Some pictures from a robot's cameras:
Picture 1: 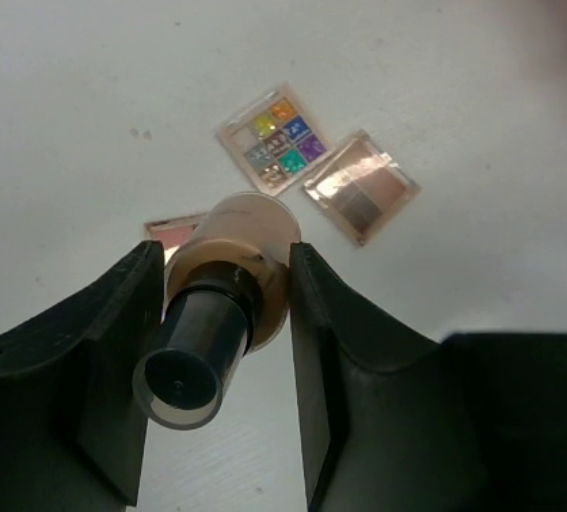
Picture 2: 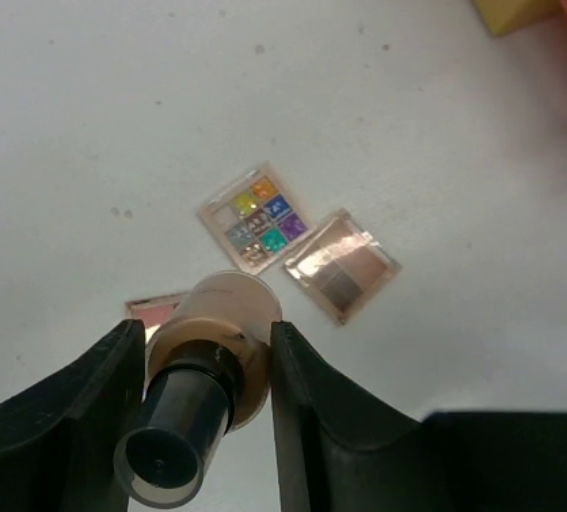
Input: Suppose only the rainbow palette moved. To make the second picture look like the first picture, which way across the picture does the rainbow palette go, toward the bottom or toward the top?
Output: toward the top
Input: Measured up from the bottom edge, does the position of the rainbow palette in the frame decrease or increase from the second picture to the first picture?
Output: increase
